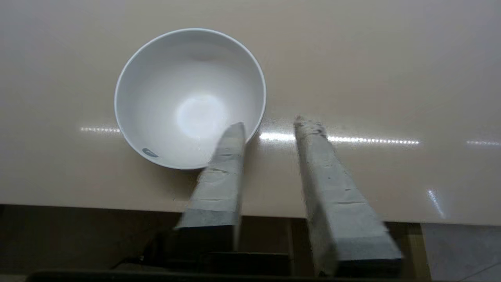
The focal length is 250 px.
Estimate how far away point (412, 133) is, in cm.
26.0
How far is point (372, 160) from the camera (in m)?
0.252
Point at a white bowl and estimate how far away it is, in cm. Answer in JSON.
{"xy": [190, 90], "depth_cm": 25.5}
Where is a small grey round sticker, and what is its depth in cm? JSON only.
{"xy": [146, 151], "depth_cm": 19.3}
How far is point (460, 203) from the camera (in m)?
0.241
